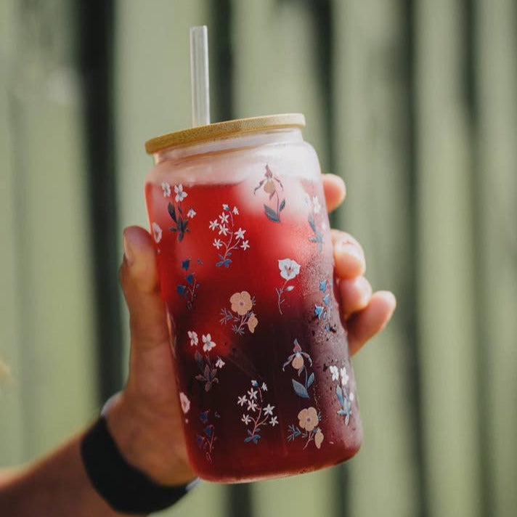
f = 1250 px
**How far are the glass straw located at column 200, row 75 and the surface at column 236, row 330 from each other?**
Around 4.4 in.

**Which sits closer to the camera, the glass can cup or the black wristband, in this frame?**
The glass can cup is nearer the lens.

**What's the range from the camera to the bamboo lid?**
Somewhere near 20.0 in.

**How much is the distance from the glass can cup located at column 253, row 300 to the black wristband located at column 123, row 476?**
About 6.3 in apart.

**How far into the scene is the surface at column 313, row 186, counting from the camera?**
Estimated at 20.9 in.

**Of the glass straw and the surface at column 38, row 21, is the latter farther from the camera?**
Yep.

